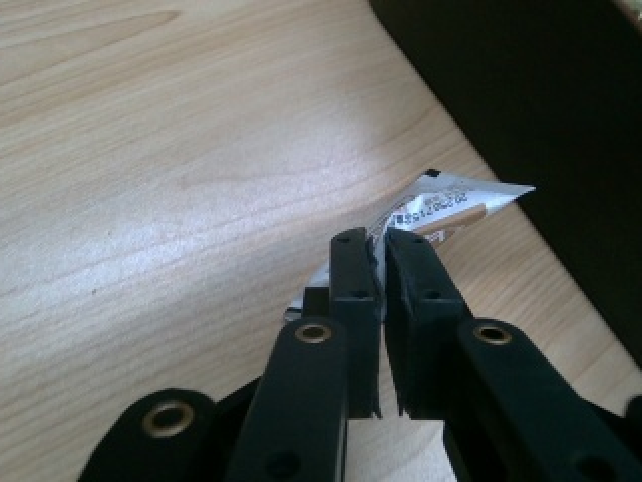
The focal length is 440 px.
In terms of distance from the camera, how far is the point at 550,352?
129mm

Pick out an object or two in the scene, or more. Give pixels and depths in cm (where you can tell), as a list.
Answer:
- tray wall (588, 151): 11.0 cm
- sachet (450, 205)

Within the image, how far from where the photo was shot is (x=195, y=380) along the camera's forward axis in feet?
0.368

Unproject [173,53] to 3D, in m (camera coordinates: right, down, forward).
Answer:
(-0.047, -0.060, 0.140)

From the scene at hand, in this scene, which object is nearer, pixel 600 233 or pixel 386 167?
pixel 600 233

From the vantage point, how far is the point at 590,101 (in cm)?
10.4

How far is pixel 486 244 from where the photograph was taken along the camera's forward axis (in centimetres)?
13.7

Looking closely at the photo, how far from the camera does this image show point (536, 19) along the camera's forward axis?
0.105 metres

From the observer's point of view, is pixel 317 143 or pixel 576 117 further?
pixel 317 143

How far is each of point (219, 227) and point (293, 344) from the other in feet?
0.214

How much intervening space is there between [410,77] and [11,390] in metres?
0.148

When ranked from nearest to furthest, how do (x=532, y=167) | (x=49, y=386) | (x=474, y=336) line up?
(x=474, y=336) < (x=49, y=386) < (x=532, y=167)

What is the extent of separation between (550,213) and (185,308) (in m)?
0.111

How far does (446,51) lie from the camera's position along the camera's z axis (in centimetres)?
13.6

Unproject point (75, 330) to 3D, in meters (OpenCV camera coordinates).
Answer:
(-0.062, 0.023, 0.112)

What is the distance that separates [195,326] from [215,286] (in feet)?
0.039

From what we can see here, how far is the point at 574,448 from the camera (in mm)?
47

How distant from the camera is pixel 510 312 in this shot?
13.1cm
